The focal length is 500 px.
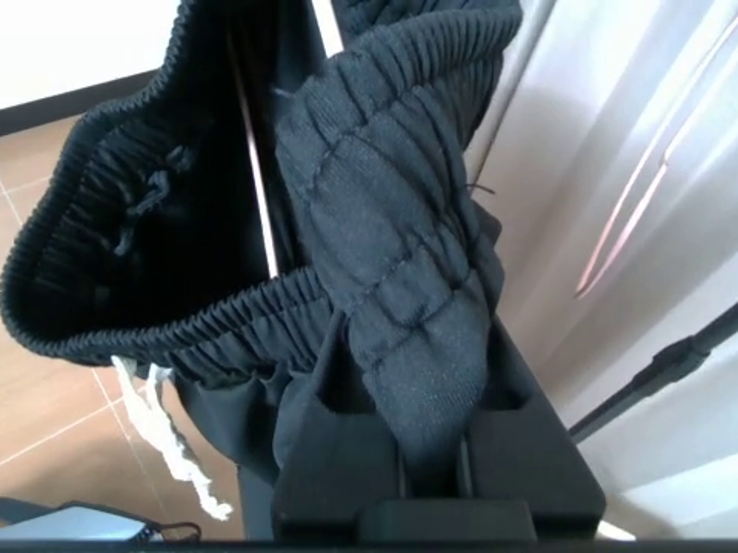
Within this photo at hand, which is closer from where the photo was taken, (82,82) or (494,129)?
(494,129)

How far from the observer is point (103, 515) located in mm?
826

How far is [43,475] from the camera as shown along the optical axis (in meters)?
1.05

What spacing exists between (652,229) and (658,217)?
0.03 m

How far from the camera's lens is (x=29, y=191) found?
1.50 meters

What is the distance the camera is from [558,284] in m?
1.02

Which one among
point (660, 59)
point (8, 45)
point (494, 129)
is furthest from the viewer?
point (8, 45)

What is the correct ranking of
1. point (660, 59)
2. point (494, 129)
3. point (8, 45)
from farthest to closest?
point (8, 45), point (494, 129), point (660, 59)

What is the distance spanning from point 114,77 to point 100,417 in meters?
1.31

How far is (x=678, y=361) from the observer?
513 mm

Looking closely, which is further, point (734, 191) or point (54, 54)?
point (54, 54)

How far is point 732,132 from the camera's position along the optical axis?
0.64m

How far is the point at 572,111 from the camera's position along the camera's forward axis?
81.5 centimetres

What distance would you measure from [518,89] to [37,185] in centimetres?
145.1

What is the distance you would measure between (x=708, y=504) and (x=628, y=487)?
0.583 feet

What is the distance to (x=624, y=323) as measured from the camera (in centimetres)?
92.1

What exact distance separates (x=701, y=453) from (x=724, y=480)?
2.43 inches

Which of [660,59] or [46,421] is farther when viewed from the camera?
[46,421]

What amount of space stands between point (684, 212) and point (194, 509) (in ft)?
3.67

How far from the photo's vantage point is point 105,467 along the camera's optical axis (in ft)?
3.57

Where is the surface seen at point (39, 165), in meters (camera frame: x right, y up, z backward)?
(-1.058, 0.358, -1.566)

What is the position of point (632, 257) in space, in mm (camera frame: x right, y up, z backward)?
(460, 33, -858)

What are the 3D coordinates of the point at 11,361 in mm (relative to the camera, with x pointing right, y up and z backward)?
(-863, -206, -1175)
